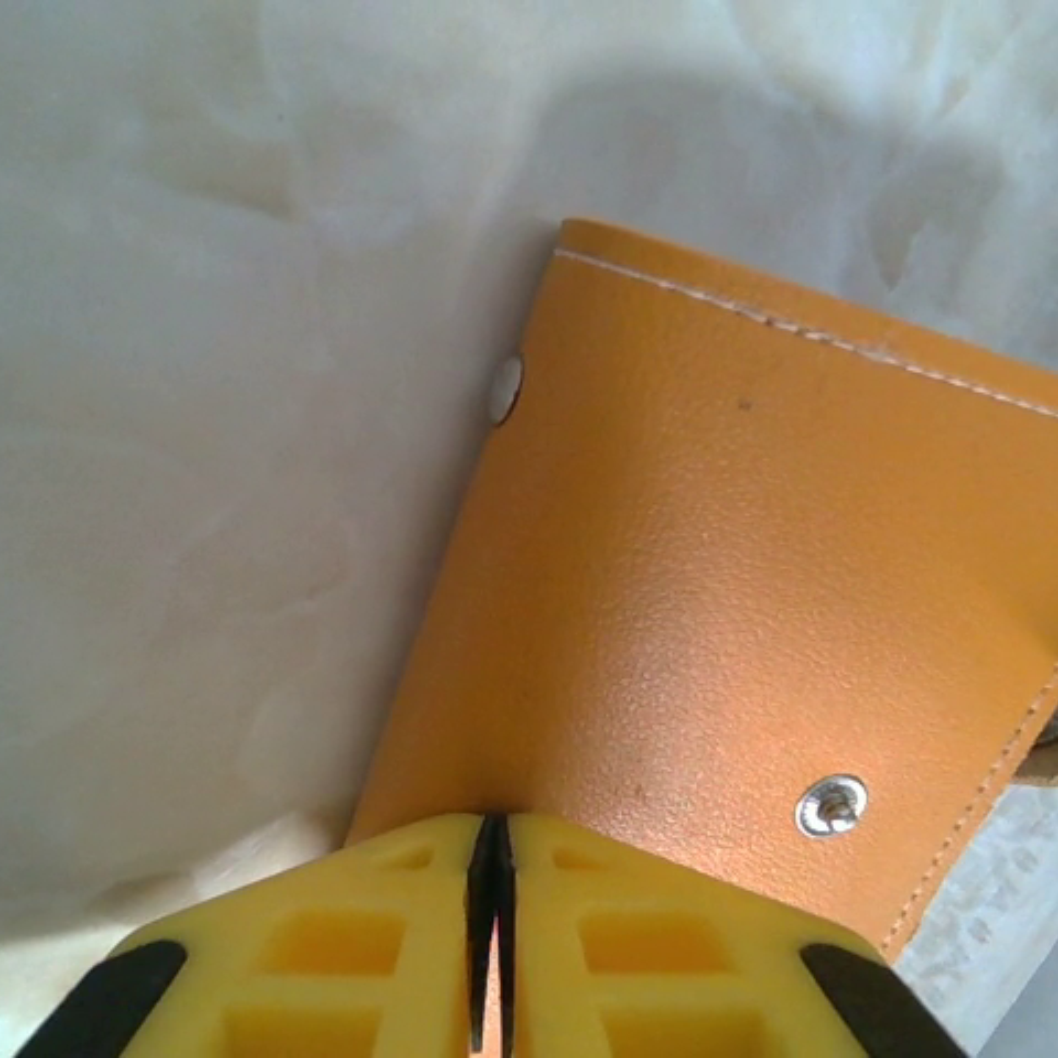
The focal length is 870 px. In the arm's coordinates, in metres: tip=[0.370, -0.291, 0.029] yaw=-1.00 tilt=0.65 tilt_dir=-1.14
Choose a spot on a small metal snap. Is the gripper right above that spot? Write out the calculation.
Small metal snap: pixel (834, 805)
Spot straight below the gripper: (420, 775)
Gap right in the picture ≈ 0.036 m
Gap up in the picture ≈ 0.000 m
Picture right, in the arm's axes = (cos(yaw), sin(yaw)) = (cos(-1.00), sin(-1.00)) = (0.540, -0.841)
Picture up, in the arm's axes = (-sin(yaw), cos(yaw)) = (0.841, 0.540)
Move = gap right · picture right + gap up · picture up = 0.036 · (0.540, -0.841) + 0.000 · (0.841, 0.540) = (0.019, -0.030) m
Goal = tip + move = (0.370, -0.291) + (0.019, -0.030) = (0.389, -0.321) m
Length of the move = √(0.019² + (-0.030)²) = 0.036 m
Lined up (within 0.02 m)? 0.036 ≥ 0.02, so no
